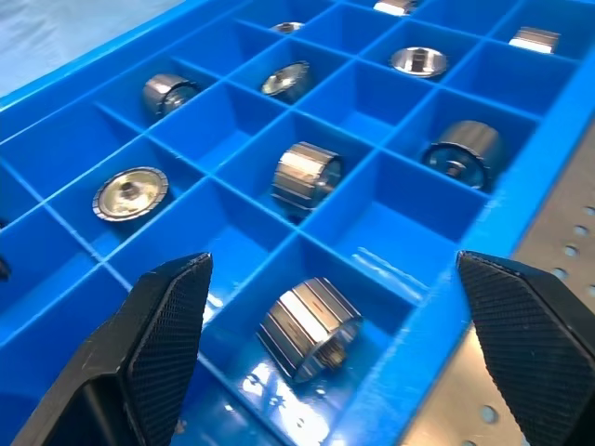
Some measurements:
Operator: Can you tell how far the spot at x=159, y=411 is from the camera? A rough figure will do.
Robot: 3 in
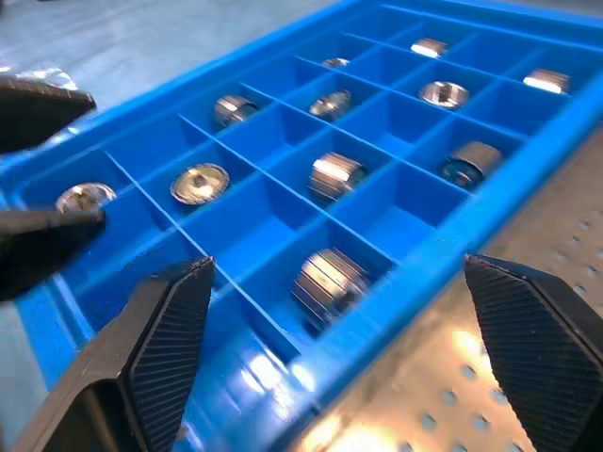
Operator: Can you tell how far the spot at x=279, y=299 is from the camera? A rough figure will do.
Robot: 8 in
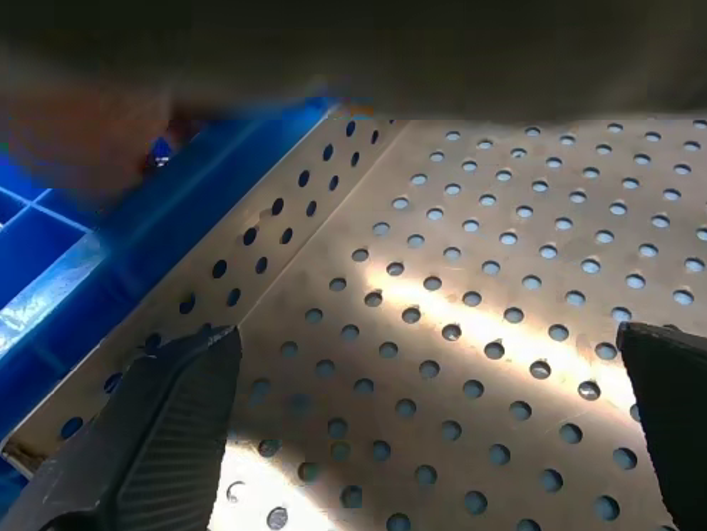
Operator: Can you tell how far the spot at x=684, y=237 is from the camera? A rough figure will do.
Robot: 8 in
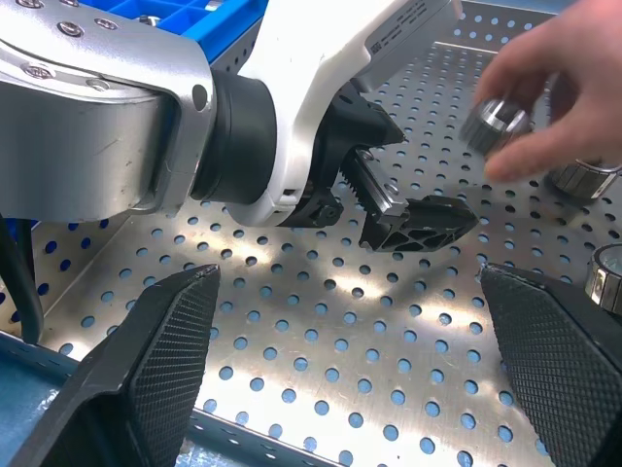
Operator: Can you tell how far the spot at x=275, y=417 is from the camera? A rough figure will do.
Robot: 6 in
